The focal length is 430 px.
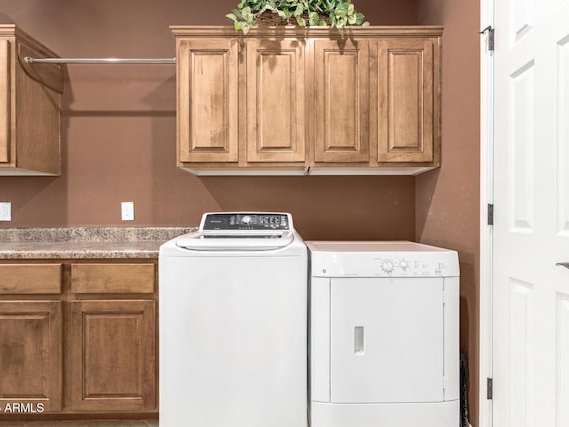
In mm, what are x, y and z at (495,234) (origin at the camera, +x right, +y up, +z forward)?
(845, -84, 1688)

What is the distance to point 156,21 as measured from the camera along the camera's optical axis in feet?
9.05

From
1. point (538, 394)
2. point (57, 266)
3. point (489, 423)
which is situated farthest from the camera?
point (57, 266)

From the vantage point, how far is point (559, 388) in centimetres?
127

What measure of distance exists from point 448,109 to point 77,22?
235cm

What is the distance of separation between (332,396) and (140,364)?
1.01m

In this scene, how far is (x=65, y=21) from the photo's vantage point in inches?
109

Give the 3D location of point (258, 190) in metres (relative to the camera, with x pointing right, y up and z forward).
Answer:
(-0.17, 0.15, 2.77)

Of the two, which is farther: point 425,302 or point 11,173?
point 11,173

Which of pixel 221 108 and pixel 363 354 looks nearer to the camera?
pixel 363 354

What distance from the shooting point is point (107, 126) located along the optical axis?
9.08 ft

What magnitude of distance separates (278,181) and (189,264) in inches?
42.2

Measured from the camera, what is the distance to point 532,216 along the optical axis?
4.66ft

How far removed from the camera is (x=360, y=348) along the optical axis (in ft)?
6.00

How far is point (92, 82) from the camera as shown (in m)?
2.76

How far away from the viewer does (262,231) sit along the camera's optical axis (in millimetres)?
2145

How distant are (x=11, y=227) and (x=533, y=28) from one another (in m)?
2.98

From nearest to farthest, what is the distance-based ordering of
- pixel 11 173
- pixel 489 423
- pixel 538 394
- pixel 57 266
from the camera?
pixel 538 394, pixel 489 423, pixel 57 266, pixel 11 173

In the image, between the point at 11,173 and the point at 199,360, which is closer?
the point at 199,360

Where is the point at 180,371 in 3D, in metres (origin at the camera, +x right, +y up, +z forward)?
(-0.45, -0.69, 1.86)

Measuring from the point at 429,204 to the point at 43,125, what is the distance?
7.66 feet

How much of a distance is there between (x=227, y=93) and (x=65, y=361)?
161cm

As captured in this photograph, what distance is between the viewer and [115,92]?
9.07ft
